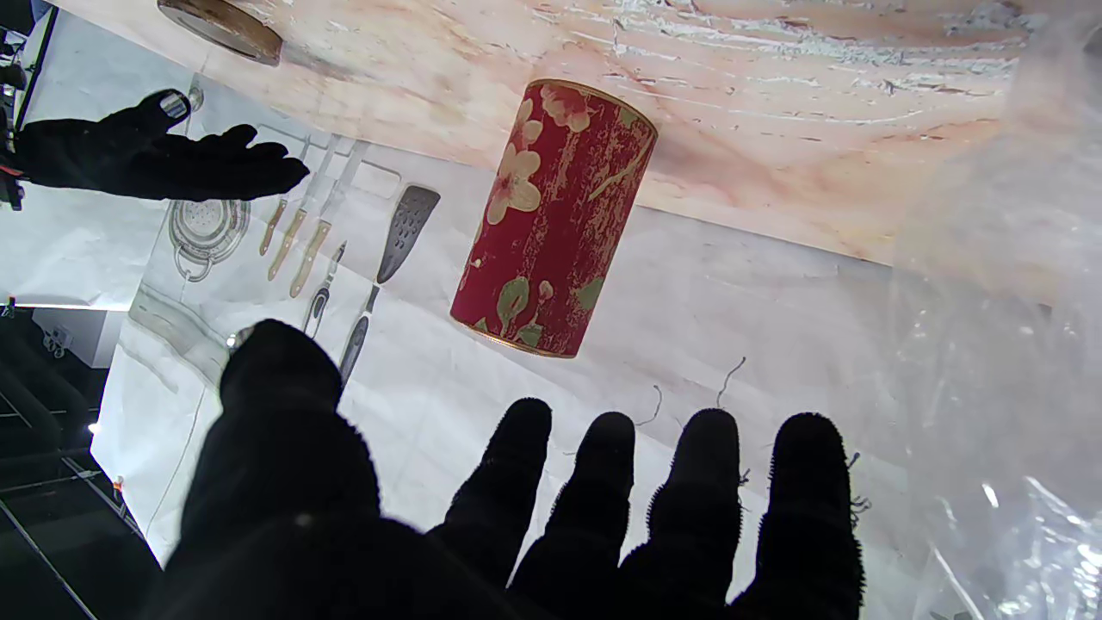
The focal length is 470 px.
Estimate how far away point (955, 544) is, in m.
0.390
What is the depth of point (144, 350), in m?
1.044
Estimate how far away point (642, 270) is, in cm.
57.4
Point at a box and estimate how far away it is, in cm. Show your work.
Location: (552, 219)
Edge pixels: (488, 195), (619, 241)
Size in the image = √((619 - 488)² + (241 - 195)²) = 139 px
True size ≈ 9.5 cm
Distance = focal length × true size / size in the image = 470 × 9.5 / 139 = 32.1 cm
